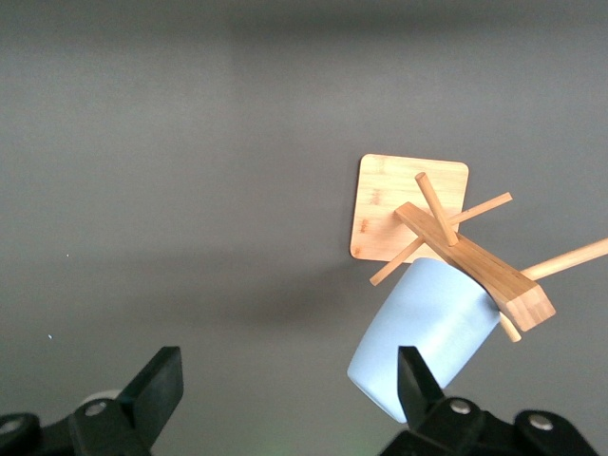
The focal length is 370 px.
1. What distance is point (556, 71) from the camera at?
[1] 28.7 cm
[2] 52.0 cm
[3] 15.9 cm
[2]
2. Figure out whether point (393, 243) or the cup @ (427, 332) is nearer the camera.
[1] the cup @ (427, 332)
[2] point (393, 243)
[1]
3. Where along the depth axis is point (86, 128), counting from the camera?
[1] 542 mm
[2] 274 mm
[1]
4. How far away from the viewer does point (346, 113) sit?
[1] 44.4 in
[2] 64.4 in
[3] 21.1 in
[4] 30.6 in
[3]
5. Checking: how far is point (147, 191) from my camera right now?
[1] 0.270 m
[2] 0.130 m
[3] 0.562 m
[3]
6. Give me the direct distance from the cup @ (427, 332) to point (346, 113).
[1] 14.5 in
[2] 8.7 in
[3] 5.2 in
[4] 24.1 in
[1]
